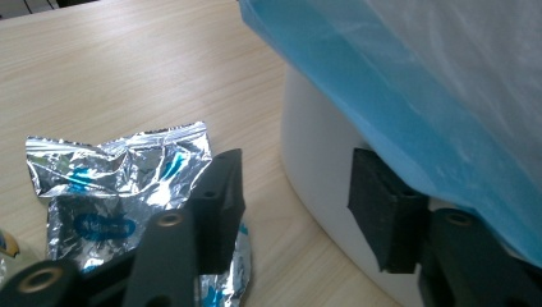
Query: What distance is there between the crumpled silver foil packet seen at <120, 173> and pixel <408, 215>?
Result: 168 mm.
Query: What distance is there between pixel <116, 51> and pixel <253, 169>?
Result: 198 mm.
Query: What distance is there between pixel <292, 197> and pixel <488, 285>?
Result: 142 mm.
